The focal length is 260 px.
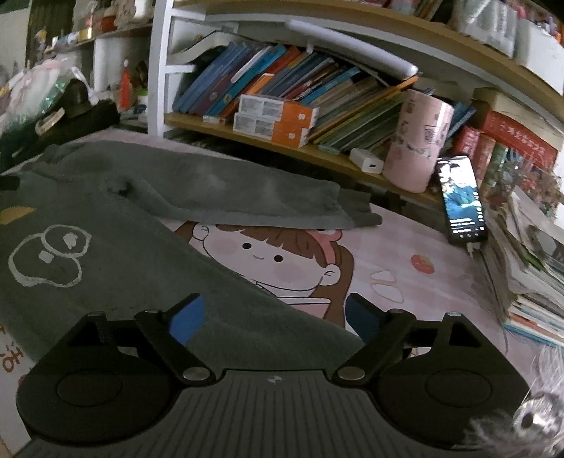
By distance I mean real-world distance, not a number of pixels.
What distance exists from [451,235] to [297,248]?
0.272 metres

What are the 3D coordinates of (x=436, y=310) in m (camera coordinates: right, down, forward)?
(0.178, 0.083, 0.237)

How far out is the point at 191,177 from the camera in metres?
0.370

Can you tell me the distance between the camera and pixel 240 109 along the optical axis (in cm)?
46.5

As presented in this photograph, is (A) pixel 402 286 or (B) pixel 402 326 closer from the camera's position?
(B) pixel 402 326

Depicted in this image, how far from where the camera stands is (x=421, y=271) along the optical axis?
28.8 centimetres

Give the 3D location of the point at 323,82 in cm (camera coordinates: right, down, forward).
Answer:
(9.5, -28.3, 42.7)

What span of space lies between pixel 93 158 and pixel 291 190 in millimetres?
345

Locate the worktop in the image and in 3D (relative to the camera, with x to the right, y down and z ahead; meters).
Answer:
(416, 254), at (0.195, 0.027, 0.319)

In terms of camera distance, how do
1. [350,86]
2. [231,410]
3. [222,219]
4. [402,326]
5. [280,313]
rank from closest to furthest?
[231,410] < [402,326] < [280,313] < [222,219] < [350,86]

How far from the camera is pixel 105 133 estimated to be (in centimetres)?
54.9

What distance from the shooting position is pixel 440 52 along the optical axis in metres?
0.326

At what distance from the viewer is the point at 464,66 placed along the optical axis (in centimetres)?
31.6

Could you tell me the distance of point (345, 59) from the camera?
38.7cm

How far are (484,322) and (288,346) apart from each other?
24.8 cm

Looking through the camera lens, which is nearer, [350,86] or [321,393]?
[321,393]

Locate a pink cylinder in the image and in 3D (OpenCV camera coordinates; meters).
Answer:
(416, 141), at (0.222, -0.143, 0.345)

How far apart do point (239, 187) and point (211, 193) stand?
46mm

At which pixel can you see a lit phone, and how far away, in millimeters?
(462, 197), 358 millimeters

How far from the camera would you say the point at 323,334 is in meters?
0.179
